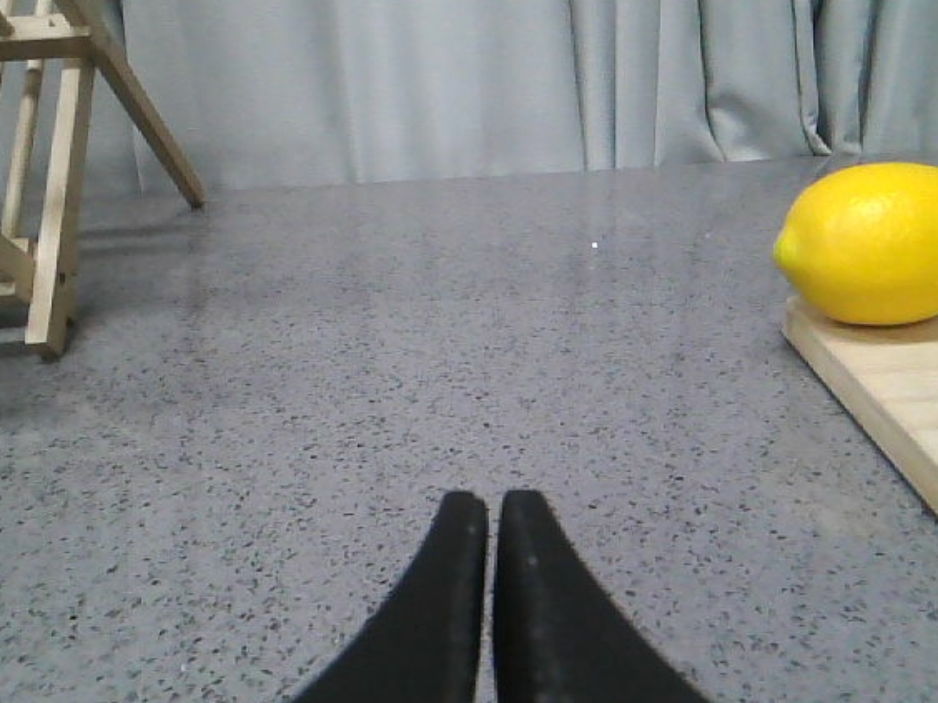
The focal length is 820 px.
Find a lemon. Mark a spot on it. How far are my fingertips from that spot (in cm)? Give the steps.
Where the fingertips would meet: pixel (492, 548), depth: about 11.6 cm
Lemon: pixel (883, 241), depth: about 30.4 cm
Forward = object depth - fingertip depth = 30.4 - 11.6 = 18.8 cm
Right of the fingertips: about 14.4 cm
Down from the fingertips: about -6.0 cm
Distance = sqrt(forward^2 + right^2 + down^2) = sqrt(18.8^2 + 14.4^2 + (-6.0)^2) = 24.4 cm
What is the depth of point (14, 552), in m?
0.266
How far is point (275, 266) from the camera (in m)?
0.510
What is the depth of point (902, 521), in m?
0.255
